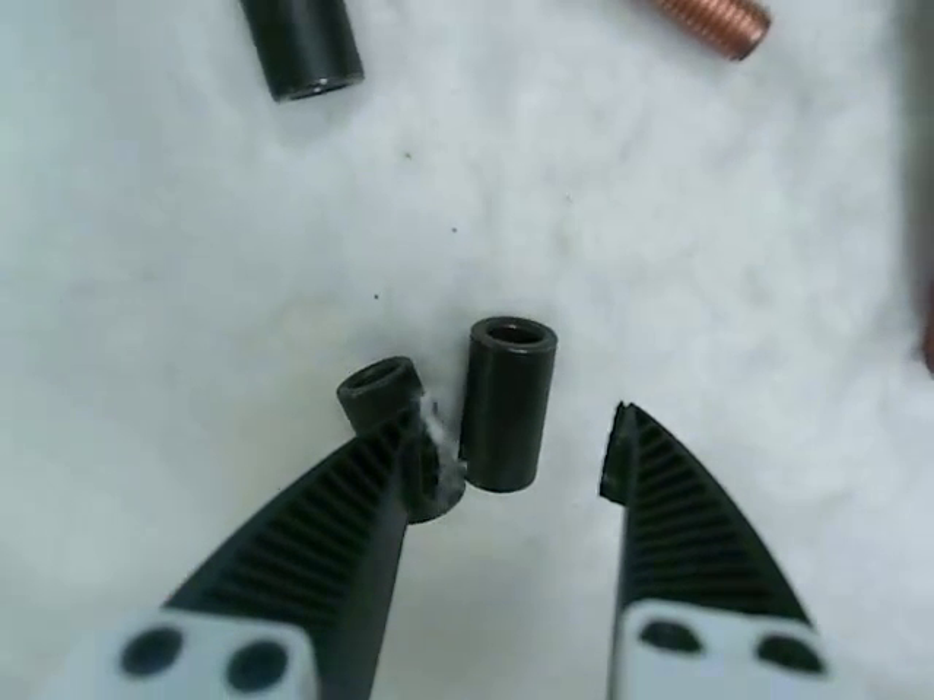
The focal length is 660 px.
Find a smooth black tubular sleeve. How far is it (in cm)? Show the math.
Location: (511, 371)
Edges: (497, 492), (516, 318)
Size in pixels = sqrt((516 - 497)^2 + (492 - 318)^2) = 175 px
Real size: about 4.3 cm
Depth = focal length * real size / size in pixels = 660 * 4.3 / 175 = 16.2 cm
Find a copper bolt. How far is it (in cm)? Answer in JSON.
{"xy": [731, 25], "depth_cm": 12.9}
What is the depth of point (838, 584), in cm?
18.2
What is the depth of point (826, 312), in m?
0.155
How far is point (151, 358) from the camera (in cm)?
17.9
